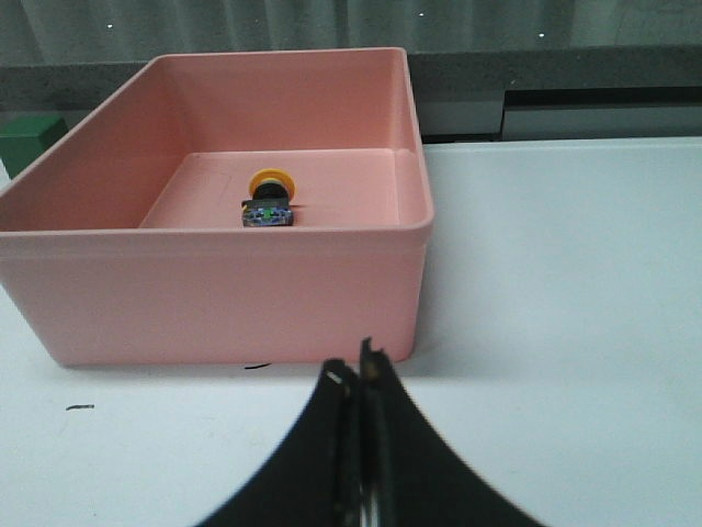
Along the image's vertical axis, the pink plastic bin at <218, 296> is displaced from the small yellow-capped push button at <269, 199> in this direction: down.
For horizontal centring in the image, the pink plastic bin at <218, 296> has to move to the right.
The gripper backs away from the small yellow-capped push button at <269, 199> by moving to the right.
